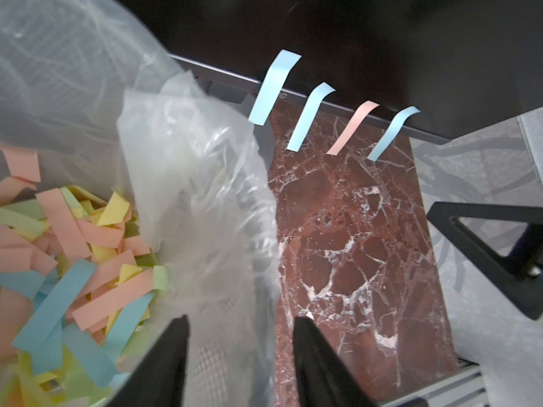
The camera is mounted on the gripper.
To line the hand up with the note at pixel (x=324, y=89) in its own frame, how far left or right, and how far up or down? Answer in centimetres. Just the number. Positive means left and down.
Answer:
(-8.7, -7.1)
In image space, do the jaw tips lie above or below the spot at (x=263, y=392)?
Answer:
above
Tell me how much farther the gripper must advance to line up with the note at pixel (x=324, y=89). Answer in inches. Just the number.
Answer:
7.9
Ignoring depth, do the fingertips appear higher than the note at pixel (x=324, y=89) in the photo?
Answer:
no
